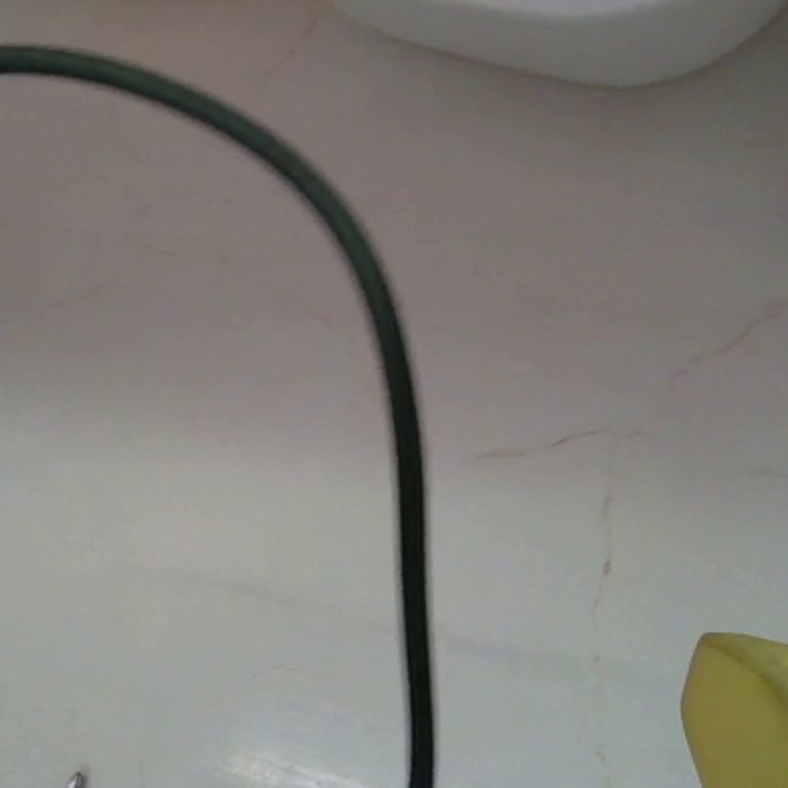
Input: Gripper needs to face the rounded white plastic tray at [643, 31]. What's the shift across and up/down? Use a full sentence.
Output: Relative to where the gripper currently aims, the rounded white plastic tray at [643, 31] lies 0.07 m right and 0.07 m up.
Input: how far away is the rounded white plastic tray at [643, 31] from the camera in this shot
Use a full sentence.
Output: The photo places the rounded white plastic tray at [643, 31] at a depth of 0.16 m.
